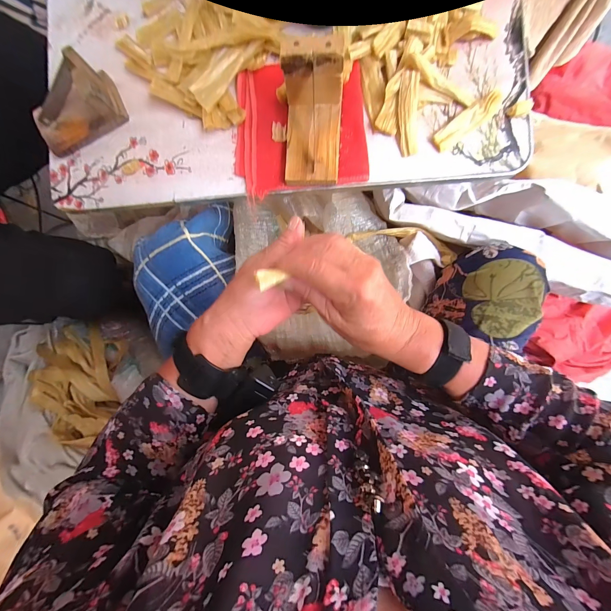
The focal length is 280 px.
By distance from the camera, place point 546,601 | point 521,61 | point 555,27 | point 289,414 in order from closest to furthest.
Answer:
point 546,601
point 289,414
point 521,61
point 555,27

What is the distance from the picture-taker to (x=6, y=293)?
0.596 metres

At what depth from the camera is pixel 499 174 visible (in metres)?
0.324

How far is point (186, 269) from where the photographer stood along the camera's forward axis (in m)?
0.368

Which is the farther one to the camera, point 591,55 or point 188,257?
point 591,55

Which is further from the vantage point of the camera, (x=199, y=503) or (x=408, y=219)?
(x=408, y=219)

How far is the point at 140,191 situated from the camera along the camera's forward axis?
0.372m

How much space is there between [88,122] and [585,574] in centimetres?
60.5

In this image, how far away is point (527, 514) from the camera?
17.1 cm

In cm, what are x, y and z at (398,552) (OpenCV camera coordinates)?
(4.6, 12.1, 13.8)

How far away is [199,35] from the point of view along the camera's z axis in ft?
1.157

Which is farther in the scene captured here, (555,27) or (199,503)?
(555,27)

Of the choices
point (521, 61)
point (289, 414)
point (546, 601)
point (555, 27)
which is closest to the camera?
point (546, 601)

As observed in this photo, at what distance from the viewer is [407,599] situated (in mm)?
123

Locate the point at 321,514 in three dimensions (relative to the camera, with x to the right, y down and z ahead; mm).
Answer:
(9, 118, 158)

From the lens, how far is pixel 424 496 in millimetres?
172

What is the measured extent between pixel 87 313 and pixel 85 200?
0.344m

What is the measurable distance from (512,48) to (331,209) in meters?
0.275

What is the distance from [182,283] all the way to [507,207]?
0.495 metres

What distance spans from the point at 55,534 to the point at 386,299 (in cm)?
29.5

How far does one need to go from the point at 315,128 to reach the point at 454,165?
16.7 cm

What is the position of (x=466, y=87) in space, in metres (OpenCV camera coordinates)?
(0.188, -0.255, 0.329)

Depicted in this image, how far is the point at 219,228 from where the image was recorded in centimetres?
45.6
